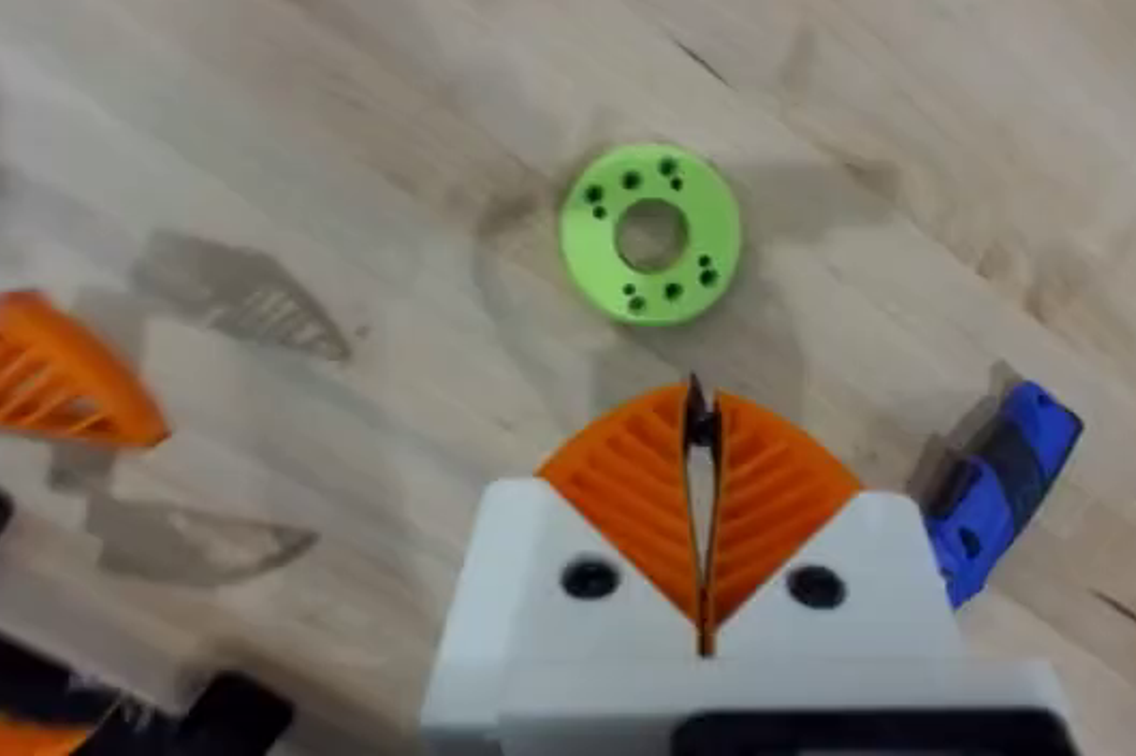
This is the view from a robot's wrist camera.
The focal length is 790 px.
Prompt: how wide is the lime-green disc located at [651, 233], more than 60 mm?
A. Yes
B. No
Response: A.

